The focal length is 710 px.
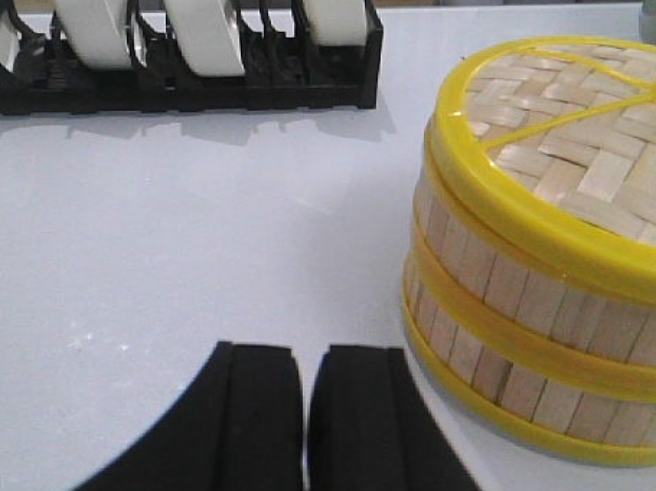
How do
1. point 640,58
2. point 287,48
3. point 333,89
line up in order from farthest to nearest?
point 287,48 > point 333,89 > point 640,58

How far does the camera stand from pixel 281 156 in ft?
1.955

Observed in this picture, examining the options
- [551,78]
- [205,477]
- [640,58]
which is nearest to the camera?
[205,477]

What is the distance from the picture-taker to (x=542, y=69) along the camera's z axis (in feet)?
1.298

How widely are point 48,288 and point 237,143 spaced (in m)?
0.216

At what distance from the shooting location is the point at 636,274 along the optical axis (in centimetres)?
29.9

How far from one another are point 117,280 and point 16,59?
0.291 m

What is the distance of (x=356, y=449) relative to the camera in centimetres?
9.0

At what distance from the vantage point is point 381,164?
59.4 cm

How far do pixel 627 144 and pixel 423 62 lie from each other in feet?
1.412

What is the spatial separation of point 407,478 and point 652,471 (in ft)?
1.158

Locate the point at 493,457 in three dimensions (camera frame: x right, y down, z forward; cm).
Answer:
(8.9, 11.4, 38.6)

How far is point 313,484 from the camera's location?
0.291 feet

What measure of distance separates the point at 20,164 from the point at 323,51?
287 millimetres

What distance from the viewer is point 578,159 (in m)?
0.334

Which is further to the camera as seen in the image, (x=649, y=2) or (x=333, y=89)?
(x=649, y=2)

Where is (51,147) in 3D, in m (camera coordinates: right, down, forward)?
(-0.232, -0.082, 0.587)

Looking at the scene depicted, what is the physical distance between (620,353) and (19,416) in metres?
0.309

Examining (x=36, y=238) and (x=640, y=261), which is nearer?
(x=640, y=261)

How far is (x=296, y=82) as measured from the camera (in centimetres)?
64.8

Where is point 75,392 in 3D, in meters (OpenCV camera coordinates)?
(-0.142, 0.083, 0.396)

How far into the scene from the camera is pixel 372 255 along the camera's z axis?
50.4 cm

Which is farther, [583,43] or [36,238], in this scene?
[36,238]
